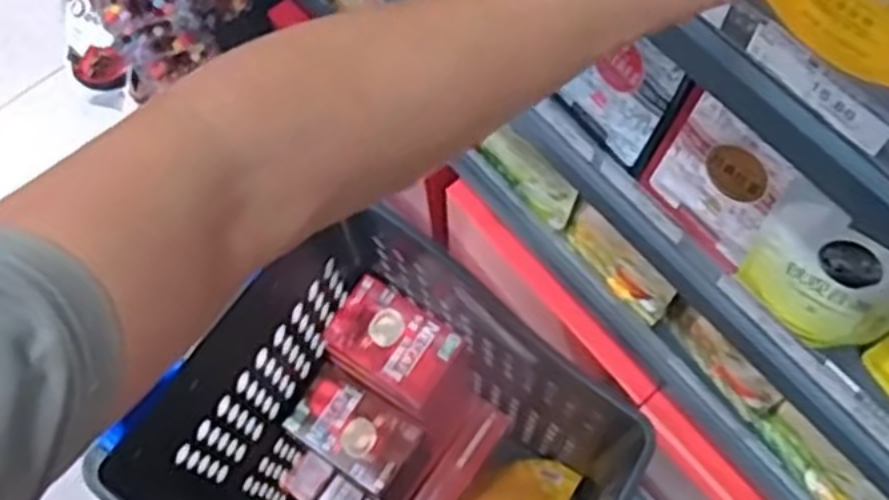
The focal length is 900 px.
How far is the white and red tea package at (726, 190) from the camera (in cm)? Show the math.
Edges: (665, 134), (763, 221)
Actual size ≈ 11.3 cm
Size in the image = √((763 − 665)² + (221 − 134)²) = 131 px
Depth = focal length × actual size / size in the image = 900 × 11.3 / 131 = 77.6 cm
